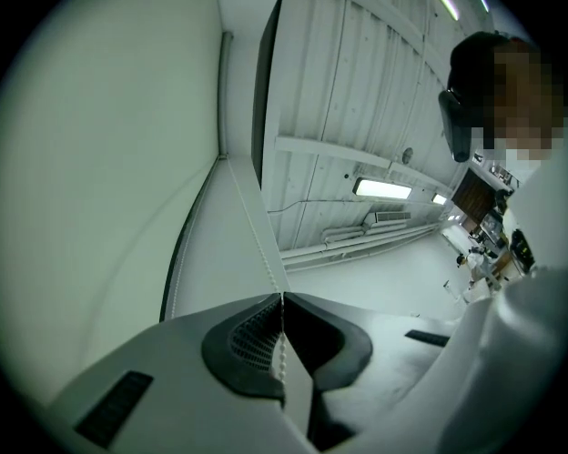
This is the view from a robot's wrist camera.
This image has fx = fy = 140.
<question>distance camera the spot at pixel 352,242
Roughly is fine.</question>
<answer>73 in.</answer>
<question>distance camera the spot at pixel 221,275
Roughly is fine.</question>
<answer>10 in.</answer>
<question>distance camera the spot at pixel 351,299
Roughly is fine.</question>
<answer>69 in.</answer>
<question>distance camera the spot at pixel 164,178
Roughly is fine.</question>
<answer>8 in.</answer>
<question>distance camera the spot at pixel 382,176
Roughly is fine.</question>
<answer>62 in.</answer>
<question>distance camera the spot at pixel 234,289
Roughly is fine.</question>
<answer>9 in.</answer>
